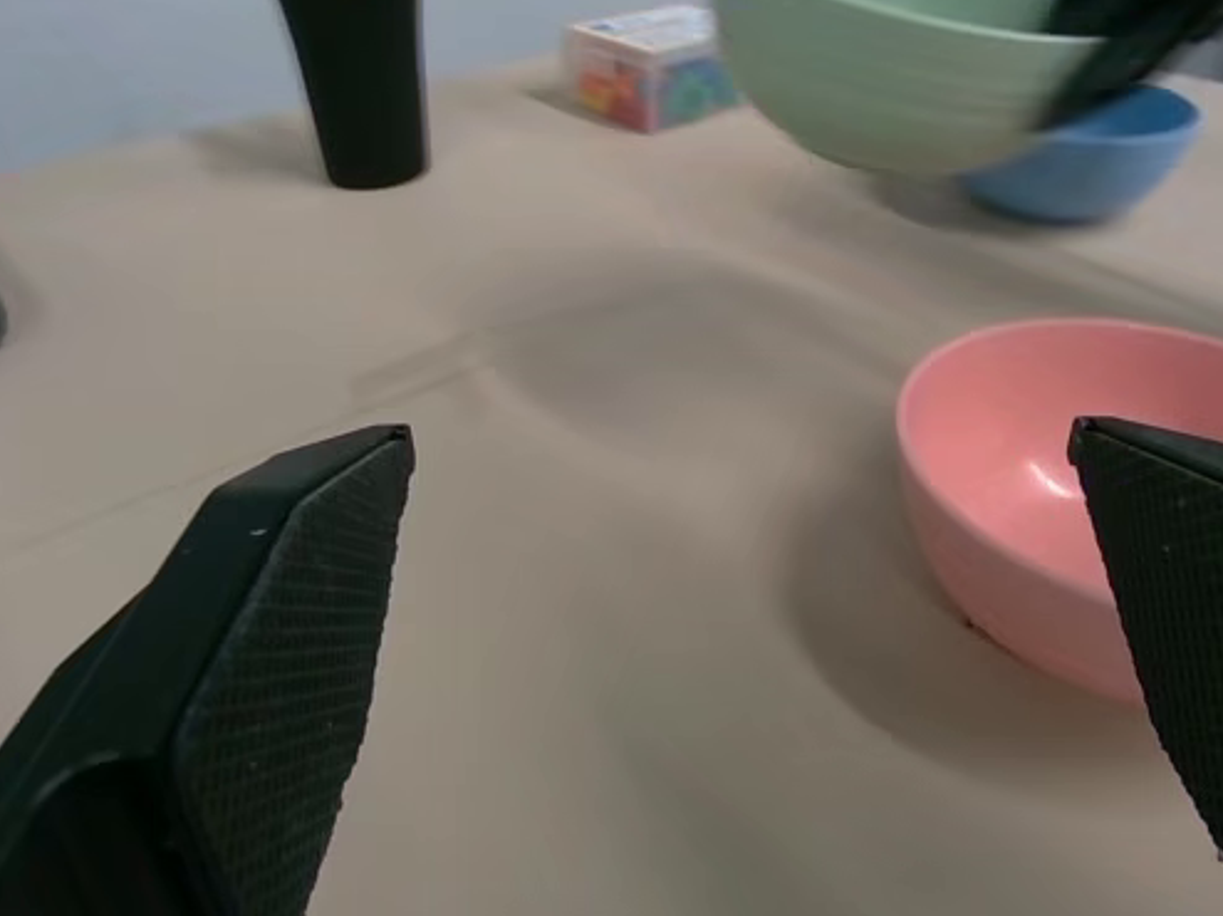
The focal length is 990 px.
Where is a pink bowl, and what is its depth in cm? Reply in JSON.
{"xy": [991, 545], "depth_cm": 21.4}
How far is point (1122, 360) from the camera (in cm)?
29.6
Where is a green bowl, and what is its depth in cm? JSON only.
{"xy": [897, 58], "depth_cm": 26.4}
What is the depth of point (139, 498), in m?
0.328
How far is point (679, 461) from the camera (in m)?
0.335
